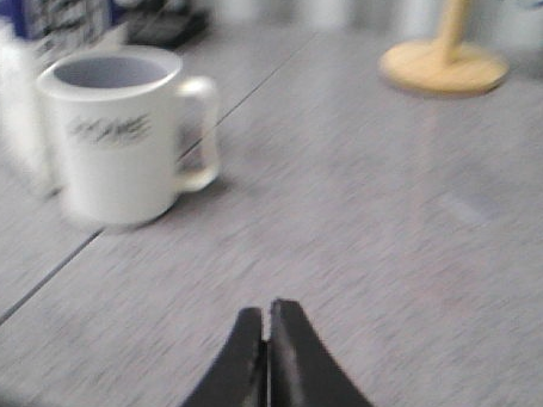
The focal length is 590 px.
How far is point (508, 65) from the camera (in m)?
0.680
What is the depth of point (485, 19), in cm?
74.6
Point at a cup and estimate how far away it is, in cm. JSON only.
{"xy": [116, 102], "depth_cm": 34.7}
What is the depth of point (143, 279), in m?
0.352
